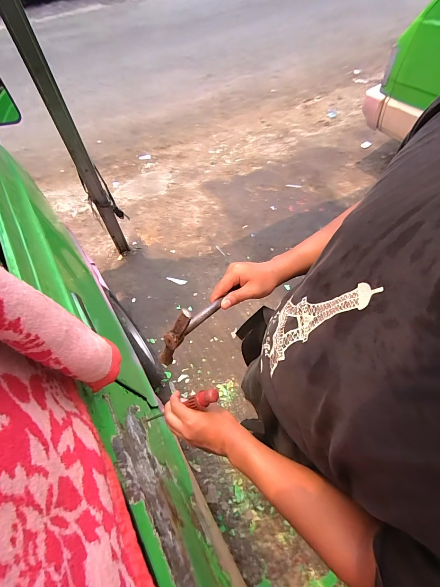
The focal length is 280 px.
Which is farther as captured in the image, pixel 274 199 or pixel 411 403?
pixel 274 199

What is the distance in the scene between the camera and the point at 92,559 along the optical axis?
9.65 inches

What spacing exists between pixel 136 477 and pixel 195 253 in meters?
1.492

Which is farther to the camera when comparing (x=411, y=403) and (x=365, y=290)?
(x=365, y=290)

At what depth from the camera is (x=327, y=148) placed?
244.0 cm

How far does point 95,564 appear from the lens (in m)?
0.245

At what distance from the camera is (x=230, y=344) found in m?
1.444

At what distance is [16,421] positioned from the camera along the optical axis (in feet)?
0.835

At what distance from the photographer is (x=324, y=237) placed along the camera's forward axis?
466 mm

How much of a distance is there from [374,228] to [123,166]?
2776mm

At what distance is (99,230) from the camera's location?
6.503ft

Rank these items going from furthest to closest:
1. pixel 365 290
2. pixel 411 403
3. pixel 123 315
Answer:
pixel 123 315 > pixel 365 290 > pixel 411 403

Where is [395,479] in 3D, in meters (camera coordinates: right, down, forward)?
(0.111, 0.118, 0.176)

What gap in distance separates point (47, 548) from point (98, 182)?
1424 millimetres

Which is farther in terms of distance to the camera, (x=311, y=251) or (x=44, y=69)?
(x=44, y=69)

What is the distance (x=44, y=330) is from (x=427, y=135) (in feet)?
1.295

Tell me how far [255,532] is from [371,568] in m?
0.965

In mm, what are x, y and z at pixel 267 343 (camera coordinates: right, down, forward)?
(73, 76, 424)

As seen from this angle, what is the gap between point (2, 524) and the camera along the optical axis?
0.197 meters

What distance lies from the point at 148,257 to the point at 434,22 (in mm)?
2044

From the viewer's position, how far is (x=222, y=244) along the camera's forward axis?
1.826 m

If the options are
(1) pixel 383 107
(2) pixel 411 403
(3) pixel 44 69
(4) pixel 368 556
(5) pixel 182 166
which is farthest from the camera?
(5) pixel 182 166

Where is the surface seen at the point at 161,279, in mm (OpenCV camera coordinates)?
(-354, -84, 1668)
